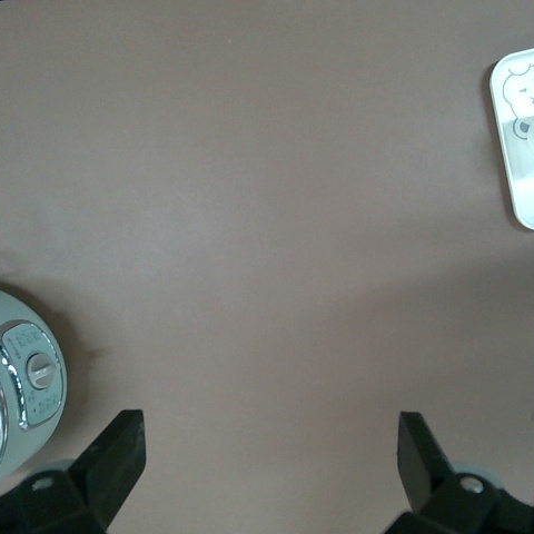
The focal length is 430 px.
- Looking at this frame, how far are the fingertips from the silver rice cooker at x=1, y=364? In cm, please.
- Something like 40.7 cm.
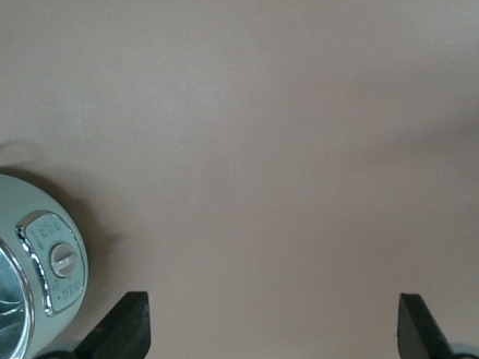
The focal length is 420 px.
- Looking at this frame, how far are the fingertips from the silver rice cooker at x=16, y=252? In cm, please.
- Something like 40.7 cm.
